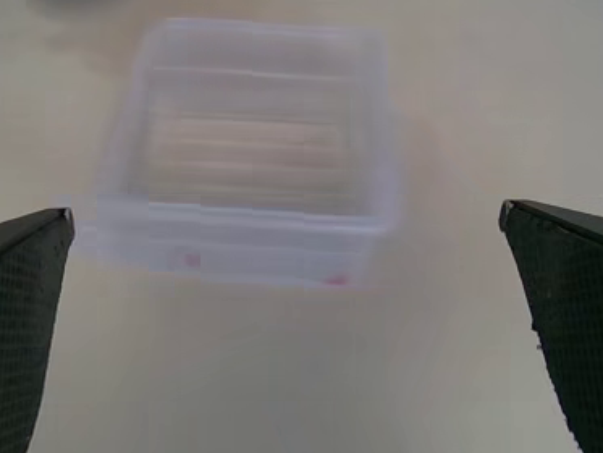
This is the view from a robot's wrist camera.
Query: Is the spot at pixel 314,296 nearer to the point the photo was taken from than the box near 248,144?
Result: yes
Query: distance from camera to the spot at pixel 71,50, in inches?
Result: ~11.9 in
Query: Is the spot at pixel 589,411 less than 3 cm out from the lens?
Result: no
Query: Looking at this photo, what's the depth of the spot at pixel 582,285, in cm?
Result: ~8.5 cm
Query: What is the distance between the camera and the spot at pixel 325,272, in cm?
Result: ~23.2 cm
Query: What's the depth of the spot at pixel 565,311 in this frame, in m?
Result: ~0.089 m
